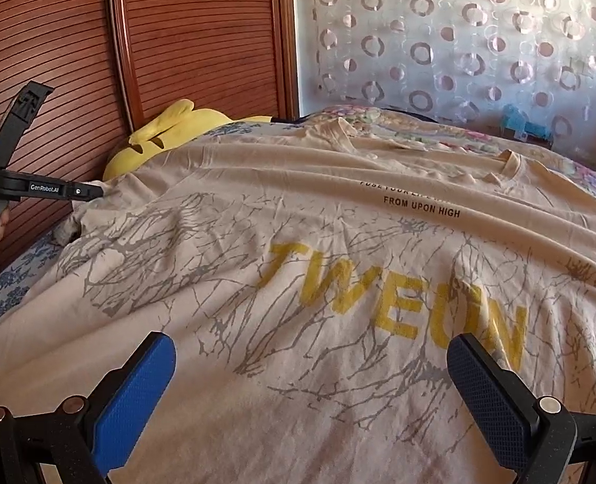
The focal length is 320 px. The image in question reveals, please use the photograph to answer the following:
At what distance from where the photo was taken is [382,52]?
1.808m

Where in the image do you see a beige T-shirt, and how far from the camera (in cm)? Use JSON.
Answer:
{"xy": [365, 283], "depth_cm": 22.6}

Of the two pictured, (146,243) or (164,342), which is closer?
(164,342)

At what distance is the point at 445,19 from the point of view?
146.3 cm

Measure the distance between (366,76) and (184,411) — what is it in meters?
2.240

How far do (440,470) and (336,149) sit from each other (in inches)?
14.23

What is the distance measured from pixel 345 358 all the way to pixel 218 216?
192 mm

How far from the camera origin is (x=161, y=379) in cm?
9.9

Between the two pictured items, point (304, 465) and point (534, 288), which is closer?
point (304, 465)

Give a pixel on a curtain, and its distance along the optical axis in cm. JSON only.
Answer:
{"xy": [471, 16], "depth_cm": 136.6}

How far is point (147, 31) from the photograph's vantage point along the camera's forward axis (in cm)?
72.1

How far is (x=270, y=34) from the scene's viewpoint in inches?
45.10

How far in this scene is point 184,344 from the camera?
0.648ft

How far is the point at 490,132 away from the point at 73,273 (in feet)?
7.033

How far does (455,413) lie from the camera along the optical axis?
142mm

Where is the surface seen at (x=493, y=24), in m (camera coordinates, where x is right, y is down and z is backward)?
(1.120, -1.276, -1.326)

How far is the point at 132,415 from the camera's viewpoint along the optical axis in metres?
0.076

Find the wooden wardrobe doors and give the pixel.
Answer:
(49,16)

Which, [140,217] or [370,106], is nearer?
[140,217]

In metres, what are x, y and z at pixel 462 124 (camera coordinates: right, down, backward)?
(1.042, -0.755, -1.788)
